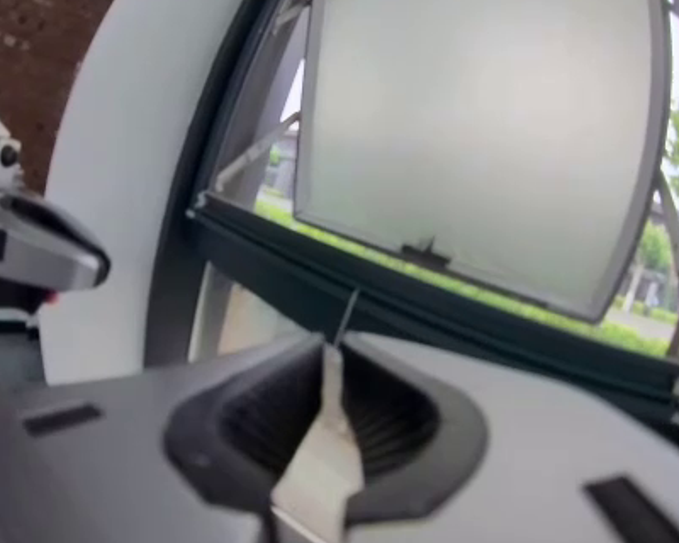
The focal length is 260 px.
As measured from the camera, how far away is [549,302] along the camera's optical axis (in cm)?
44.8

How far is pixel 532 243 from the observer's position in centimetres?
45.8

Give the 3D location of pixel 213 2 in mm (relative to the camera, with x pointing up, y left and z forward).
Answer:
(562, 277, 318)

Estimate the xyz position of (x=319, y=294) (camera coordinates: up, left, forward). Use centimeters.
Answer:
(-3.1, 2.6, 34.3)

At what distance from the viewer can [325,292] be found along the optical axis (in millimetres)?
338

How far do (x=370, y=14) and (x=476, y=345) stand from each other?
71.4 centimetres

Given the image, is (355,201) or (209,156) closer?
(209,156)

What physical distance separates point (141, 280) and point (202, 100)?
0.435 meters

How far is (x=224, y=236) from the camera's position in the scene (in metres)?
0.430

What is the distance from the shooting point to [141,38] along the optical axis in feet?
0.867

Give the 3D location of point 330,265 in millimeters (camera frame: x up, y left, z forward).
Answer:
(7, 12, 331)

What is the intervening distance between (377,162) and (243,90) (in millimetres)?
354

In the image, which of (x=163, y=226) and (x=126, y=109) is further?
(x=163, y=226)

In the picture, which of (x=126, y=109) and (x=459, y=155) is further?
(x=459, y=155)

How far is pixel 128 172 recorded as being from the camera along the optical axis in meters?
0.383

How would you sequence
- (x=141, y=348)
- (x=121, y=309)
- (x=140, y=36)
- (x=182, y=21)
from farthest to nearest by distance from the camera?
(x=141, y=348) → (x=121, y=309) → (x=182, y=21) → (x=140, y=36)

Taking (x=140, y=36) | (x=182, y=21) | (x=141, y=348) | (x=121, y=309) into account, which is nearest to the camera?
(x=140, y=36)

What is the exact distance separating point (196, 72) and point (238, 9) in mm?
198

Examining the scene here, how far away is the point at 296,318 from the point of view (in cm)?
37.3

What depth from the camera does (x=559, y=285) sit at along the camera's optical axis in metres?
0.451

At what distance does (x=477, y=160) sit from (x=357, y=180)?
297mm

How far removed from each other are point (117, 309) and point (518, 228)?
888 mm

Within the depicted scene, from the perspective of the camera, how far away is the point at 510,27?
301 millimetres
